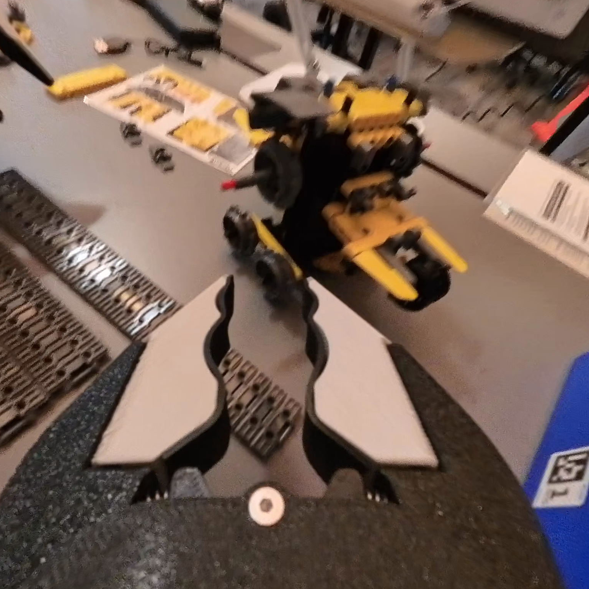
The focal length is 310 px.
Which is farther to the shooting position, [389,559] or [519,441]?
[519,441]

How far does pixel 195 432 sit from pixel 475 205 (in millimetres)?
409

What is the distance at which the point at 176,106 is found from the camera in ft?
1.187

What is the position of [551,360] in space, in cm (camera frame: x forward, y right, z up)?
(26.6, 20.7, -5.6)

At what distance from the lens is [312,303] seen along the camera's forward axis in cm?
12.4

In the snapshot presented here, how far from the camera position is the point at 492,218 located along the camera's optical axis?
371 mm

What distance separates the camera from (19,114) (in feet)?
0.963

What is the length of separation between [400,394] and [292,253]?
178mm

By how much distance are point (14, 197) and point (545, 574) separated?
0.333 metres

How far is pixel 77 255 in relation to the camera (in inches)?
8.39

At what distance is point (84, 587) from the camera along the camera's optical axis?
3.9 cm

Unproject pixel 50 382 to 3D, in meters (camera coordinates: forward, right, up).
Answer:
(0.161, -0.138, -0.050)

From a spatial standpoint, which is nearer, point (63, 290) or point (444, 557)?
point (444, 557)

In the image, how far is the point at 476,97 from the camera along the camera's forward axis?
2751 mm

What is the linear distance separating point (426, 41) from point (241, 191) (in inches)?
7.63

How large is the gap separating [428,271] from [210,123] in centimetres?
30.5

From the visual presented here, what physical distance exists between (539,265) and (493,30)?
0.703 ft

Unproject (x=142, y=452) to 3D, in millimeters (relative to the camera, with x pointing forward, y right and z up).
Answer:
(60, -32, -33)

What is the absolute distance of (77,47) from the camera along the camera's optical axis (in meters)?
0.390

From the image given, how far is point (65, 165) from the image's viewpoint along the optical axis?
0.881 ft
